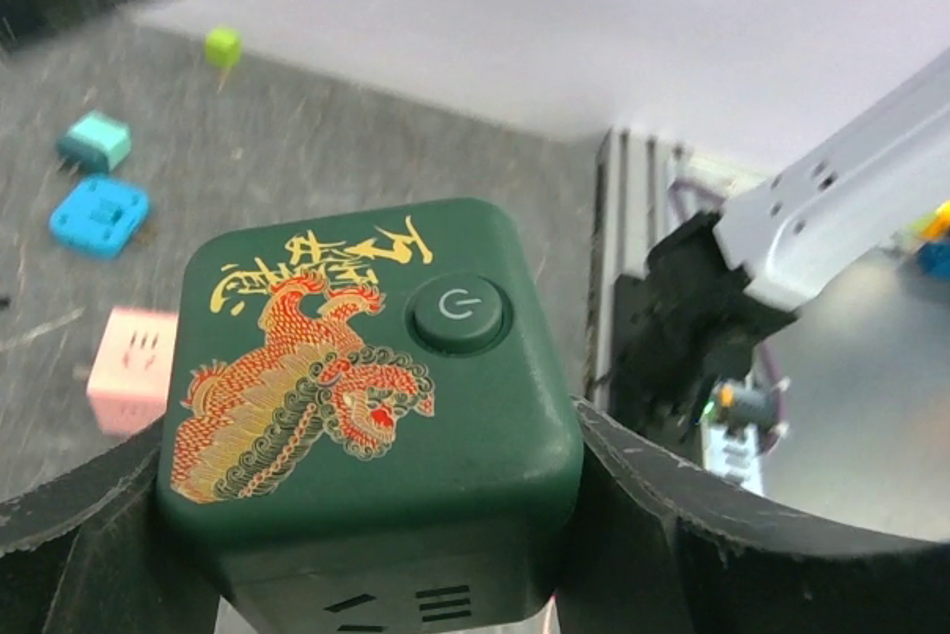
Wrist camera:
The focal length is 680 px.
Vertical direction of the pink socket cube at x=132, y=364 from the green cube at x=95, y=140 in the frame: down
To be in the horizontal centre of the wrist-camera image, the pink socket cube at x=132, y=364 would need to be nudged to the right.
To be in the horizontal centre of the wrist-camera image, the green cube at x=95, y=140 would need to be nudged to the right.
